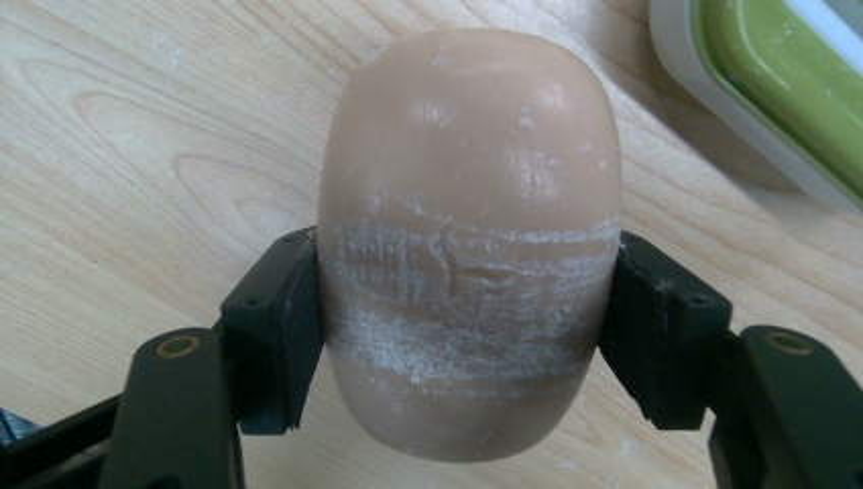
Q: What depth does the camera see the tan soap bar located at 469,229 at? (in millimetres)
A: 68
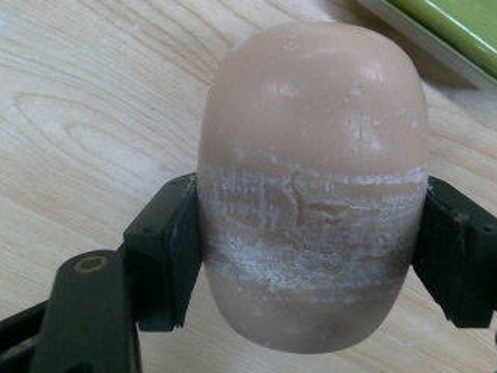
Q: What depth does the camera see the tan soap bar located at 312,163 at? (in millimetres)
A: 68
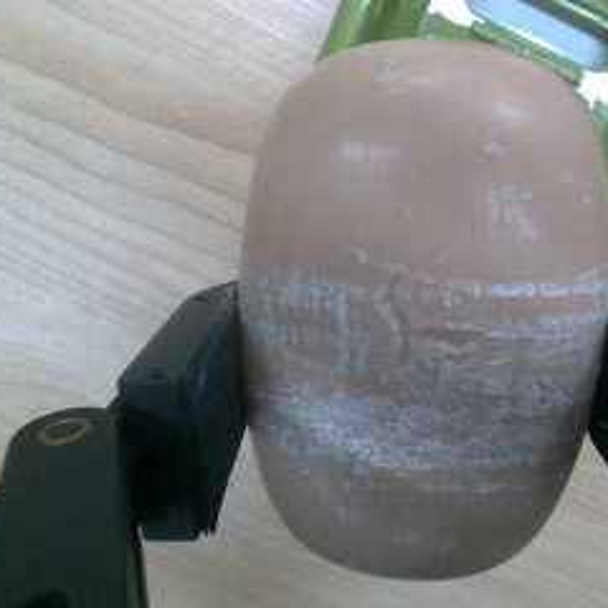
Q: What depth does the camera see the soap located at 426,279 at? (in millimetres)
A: 68
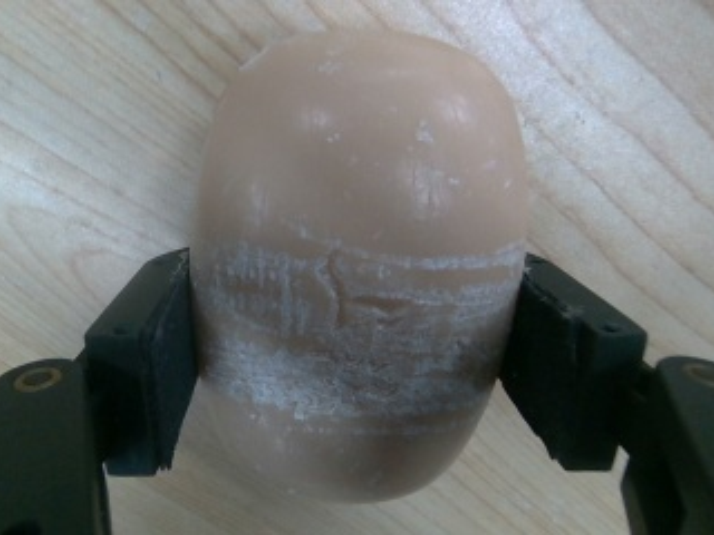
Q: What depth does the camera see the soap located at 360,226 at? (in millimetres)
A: 66
